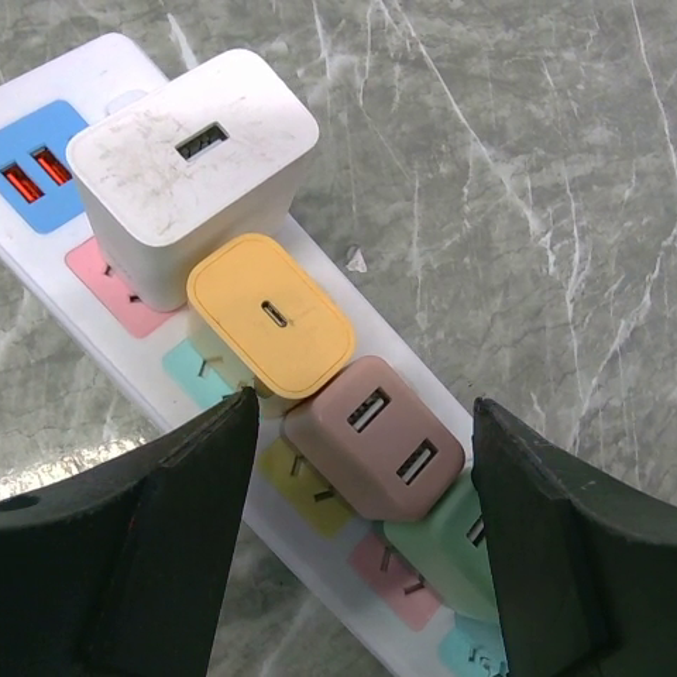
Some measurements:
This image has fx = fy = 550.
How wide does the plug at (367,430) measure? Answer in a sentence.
The real width of the plug at (367,430) is roughly 4 centimeters.
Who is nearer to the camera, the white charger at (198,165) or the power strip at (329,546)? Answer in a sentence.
Of the white charger at (198,165) and the power strip at (329,546), nearest the camera position is the white charger.
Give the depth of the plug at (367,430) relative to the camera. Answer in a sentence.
Looking through the camera, the plug at (367,430) is about 14 centimeters away.
